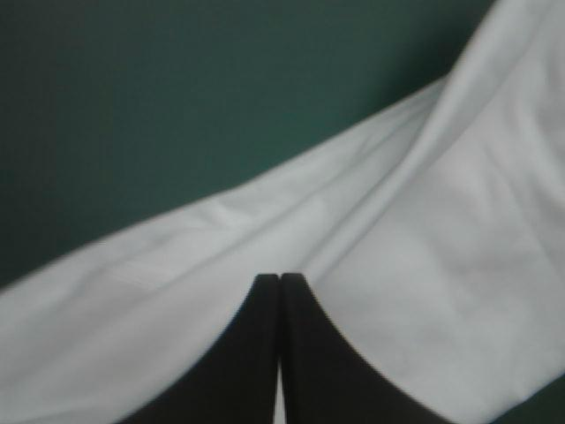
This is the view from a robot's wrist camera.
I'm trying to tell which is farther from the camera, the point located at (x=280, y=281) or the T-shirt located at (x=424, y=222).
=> T-shirt
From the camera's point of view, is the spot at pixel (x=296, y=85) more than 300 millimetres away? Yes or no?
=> No.
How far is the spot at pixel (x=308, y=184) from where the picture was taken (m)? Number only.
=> 0.211
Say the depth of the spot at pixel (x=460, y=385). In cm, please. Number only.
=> 21.4
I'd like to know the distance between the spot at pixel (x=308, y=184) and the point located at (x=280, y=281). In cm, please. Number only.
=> 10.5
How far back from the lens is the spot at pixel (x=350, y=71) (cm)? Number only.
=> 22.6
